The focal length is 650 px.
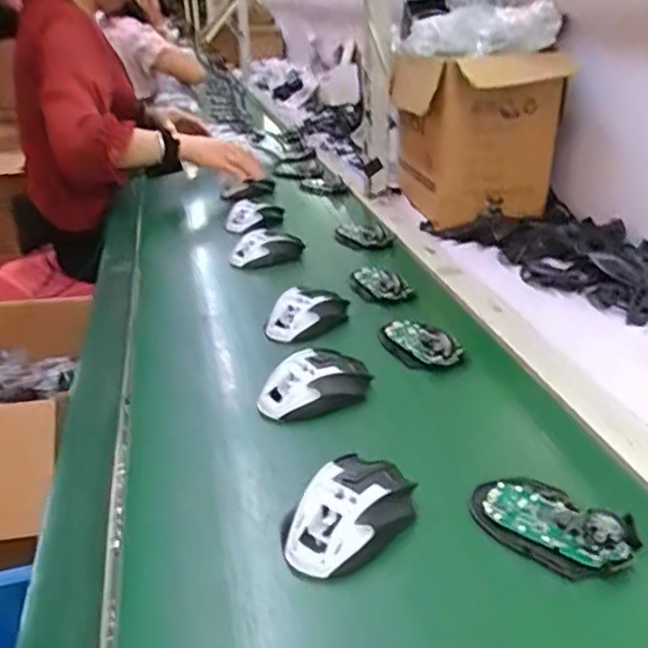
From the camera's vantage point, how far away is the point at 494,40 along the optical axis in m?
0.996

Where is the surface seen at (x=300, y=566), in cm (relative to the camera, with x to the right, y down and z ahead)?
(-1.6, 16.7, 45.0)

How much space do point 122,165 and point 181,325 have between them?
1.610 ft

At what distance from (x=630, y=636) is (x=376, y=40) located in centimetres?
96.3

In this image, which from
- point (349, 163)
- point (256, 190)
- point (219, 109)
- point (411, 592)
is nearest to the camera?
point (411, 592)

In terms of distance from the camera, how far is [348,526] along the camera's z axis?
1.488ft

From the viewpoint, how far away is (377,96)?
1.157 meters

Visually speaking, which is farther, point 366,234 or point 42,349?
point 42,349

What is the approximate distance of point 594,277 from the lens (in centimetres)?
87.4

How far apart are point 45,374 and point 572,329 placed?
0.840 m

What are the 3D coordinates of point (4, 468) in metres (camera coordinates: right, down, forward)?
(-0.492, 0.222, 1.004)

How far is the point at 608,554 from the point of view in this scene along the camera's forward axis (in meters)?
0.444

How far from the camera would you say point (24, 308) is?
3.901 feet

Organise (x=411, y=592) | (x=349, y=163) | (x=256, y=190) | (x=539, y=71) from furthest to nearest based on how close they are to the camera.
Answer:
1. (x=349, y=163)
2. (x=256, y=190)
3. (x=539, y=71)
4. (x=411, y=592)

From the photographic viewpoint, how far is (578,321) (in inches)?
30.56

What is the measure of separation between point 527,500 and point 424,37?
78.3cm

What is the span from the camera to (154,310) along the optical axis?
2.810 feet

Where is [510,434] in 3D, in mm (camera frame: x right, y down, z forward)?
(240, 143, 841)

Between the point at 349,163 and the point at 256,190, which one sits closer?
the point at 256,190

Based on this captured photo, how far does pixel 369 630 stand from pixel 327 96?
7.178 ft

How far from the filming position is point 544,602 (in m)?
0.579

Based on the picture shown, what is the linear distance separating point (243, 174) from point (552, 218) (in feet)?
1.810

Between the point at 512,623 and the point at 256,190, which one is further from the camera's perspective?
the point at 256,190
